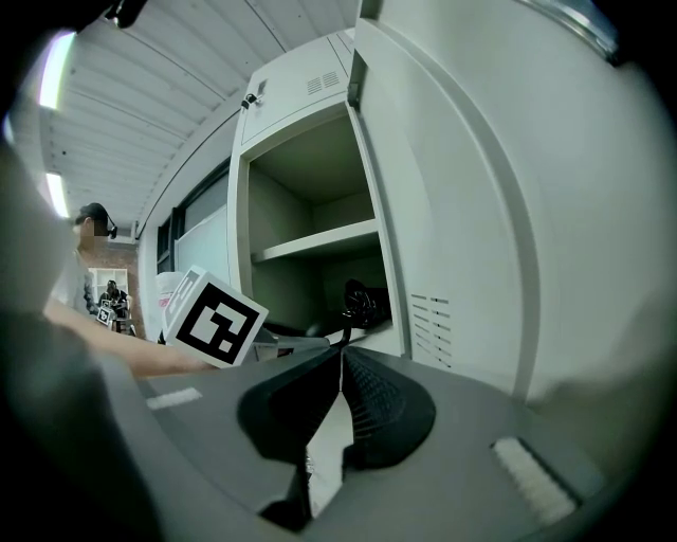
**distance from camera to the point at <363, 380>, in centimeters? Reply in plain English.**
The camera is separated from the point at <363, 380> by 7.8 cm.

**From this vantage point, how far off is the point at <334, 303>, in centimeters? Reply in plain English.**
Relative to the camera, the point at <334, 303> sits at a depth of 61.6 cm.

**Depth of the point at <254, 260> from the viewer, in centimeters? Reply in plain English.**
The point at <254, 260> sits 29.6 cm from the camera.

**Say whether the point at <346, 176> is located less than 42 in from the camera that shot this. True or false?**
true

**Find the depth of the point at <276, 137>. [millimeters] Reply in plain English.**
The camera is separated from the point at <276, 137> by 243 mm.

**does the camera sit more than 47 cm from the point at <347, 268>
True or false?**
true

